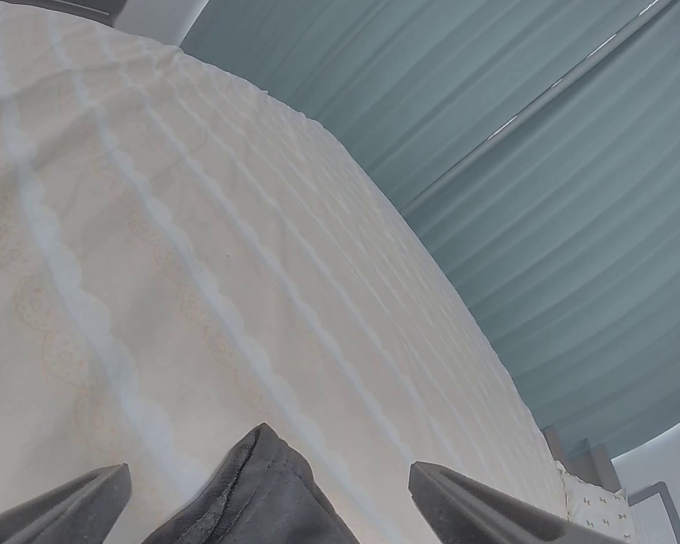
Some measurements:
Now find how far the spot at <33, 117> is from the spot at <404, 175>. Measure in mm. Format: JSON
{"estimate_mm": 1352}
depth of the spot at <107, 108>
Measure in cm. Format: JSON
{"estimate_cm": 20.2}
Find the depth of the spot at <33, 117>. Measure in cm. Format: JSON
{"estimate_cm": 13.1}
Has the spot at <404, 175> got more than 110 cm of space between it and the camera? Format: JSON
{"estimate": true}
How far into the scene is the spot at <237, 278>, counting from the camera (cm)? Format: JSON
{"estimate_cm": 19.7}
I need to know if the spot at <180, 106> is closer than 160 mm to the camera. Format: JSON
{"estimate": false}
